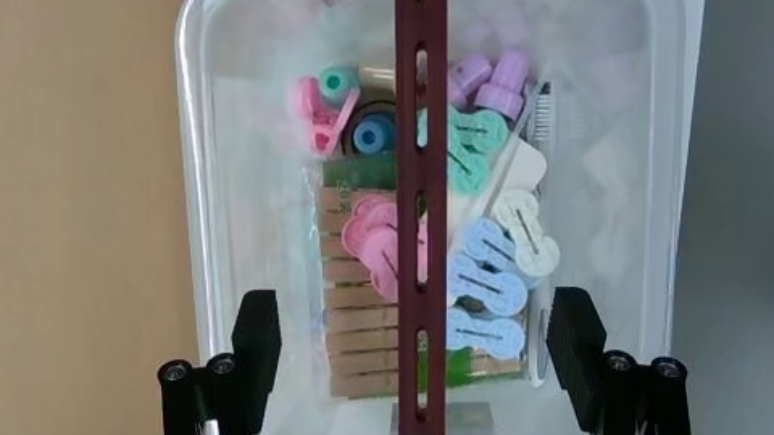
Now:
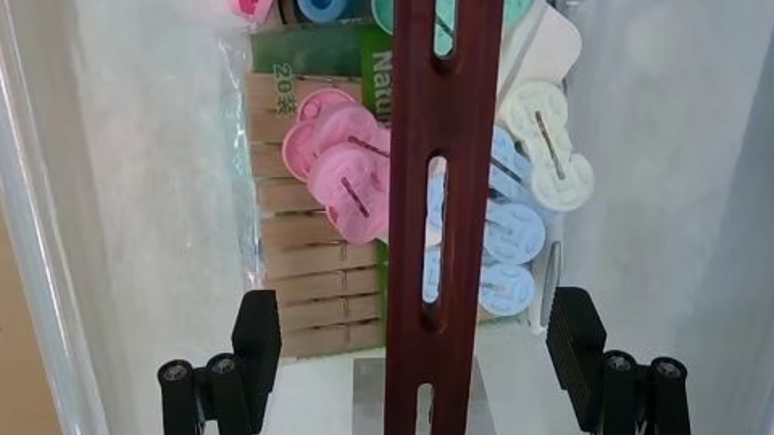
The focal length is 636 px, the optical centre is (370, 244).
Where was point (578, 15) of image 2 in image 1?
[543, 147]
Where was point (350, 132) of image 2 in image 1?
[387, 220]
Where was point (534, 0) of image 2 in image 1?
[510, 136]
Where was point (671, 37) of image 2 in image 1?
[610, 159]
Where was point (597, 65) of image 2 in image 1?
[562, 180]
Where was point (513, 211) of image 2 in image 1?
[503, 277]
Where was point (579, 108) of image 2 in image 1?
[551, 212]
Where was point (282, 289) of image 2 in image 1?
[338, 341]
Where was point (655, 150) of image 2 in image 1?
[611, 239]
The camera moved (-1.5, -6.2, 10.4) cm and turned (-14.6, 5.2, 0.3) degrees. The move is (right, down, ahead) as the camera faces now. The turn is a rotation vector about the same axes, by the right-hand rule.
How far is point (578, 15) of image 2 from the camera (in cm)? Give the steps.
Match in image 1: (543, 147)
Lens distortion: small
Corrected for the turn = (543, 147) rotated by (14.6, -5.2, -0.3) degrees = (492, -26)
Disparity in x = 492 - 578 = -86 px
Pixels from centre = 492 - 370 = 122 px
Depth = (focal length * move right - pixels from centre * move ahead) / disparity = (636 * (-1.5) - 122 * 10.4) / (-86) = (-954 - 1268.8) / (-86) = -2222.8 / (-86) = 25.8 cm
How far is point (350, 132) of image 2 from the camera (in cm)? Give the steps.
Match in image 1: (387, 220)
Lens distortion: small
Corrected for the turn = (387, 220) rotated by (14.6, -5.2, -0.3) degrees = (328, 52)
Disparity in y = 52 - 132 = -80 px
Pixels from centre = 52 - 244 = -192 px
Depth = (focal length * move down - pixels from centre * move ahead) / disparity = (636 * (-6.2) - (-192) * 10.4) / (-80) = (-3943.2 - (-1996.8)) / (-80) = -1946.4 / (-80) = 24.3 cm
